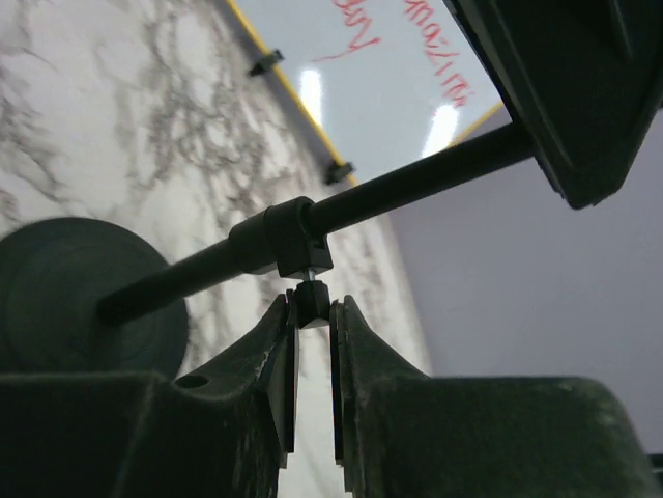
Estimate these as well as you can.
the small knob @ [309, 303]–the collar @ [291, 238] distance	2.2cm
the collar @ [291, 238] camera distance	13.3cm
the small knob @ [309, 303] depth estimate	13.4cm
